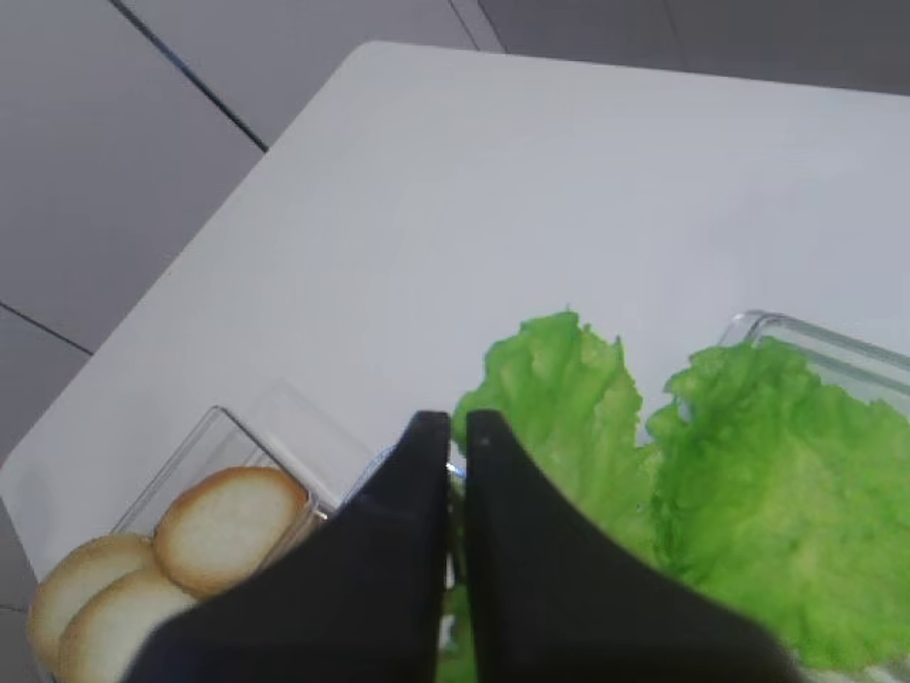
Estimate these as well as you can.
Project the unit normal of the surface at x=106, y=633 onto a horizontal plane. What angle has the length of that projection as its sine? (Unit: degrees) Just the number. 30
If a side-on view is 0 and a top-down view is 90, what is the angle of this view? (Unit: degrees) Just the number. 47
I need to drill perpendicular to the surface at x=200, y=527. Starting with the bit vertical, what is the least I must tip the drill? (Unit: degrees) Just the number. 33
